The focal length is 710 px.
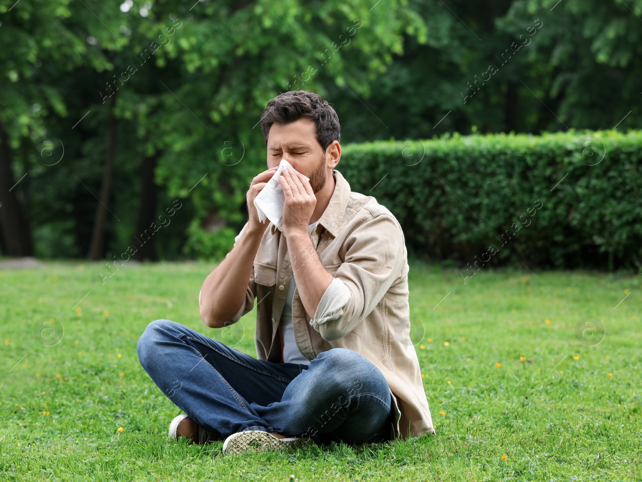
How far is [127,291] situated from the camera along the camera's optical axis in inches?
352

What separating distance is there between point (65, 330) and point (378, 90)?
13.9 m

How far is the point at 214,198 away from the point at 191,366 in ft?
41.5

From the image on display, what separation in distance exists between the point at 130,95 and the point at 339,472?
14633mm

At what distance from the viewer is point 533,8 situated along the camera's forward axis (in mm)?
15080

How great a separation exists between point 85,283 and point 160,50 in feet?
23.4

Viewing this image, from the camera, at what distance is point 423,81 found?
19194 millimetres

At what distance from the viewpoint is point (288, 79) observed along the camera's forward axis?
14.4 meters

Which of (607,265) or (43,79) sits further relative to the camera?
(43,79)

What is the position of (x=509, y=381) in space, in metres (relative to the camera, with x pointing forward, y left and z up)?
(4.67, -1.24, -0.93)

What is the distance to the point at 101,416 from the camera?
409 cm

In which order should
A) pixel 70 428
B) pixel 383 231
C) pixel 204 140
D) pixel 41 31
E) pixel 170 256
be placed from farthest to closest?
pixel 170 256
pixel 204 140
pixel 41 31
pixel 70 428
pixel 383 231

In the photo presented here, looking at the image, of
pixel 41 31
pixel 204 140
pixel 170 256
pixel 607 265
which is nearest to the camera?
pixel 607 265

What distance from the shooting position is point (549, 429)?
3.62 meters

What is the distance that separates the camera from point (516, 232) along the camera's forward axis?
9123 millimetres

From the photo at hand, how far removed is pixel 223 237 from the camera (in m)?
15.6

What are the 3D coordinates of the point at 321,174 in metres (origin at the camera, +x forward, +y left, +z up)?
(3.18, 0.00, 0.30)

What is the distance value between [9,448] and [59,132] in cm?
1894

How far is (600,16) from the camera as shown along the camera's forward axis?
14607 mm

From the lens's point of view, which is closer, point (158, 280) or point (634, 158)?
point (634, 158)

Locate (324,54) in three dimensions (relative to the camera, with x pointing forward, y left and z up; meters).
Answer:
(14.20, -0.06, 3.71)

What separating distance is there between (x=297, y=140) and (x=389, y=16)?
40.6 ft

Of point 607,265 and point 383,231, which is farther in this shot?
point 607,265
